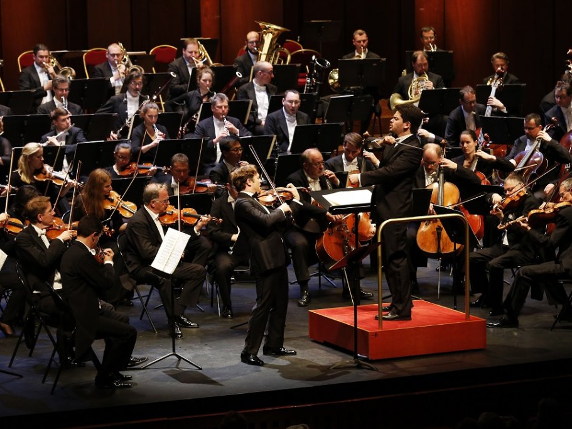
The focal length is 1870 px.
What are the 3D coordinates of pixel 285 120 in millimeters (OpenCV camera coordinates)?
(-6, -910, 18031)

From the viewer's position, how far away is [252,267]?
39.0 feet

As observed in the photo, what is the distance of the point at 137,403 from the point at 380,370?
1731 millimetres

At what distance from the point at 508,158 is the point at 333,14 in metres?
11.0

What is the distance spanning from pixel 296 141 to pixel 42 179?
2542mm

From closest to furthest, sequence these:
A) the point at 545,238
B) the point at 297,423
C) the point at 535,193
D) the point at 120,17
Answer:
the point at 297,423 → the point at 545,238 → the point at 535,193 → the point at 120,17

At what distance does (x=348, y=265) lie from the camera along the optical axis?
1118 cm

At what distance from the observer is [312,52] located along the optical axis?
24.6 metres

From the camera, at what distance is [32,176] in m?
15.1

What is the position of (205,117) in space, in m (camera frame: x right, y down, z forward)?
(-0.78, -0.94, 17.99)

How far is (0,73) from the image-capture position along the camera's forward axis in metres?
25.0

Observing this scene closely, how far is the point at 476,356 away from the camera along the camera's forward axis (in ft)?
38.7

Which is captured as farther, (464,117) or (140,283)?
(464,117)

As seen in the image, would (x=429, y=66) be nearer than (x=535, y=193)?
No

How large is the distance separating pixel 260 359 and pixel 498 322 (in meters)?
2.31

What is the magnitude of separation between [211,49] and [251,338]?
11027 millimetres

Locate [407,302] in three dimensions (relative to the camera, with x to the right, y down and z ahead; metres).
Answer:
(0.79, 0.57, 12.07)

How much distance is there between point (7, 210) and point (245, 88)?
624cm

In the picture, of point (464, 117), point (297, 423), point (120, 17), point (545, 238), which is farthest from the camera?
point (120, 17)

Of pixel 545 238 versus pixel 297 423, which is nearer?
pixel 297 423

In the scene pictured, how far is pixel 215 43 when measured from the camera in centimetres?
2227

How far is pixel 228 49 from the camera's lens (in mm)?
26176

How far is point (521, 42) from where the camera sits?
24252 mm
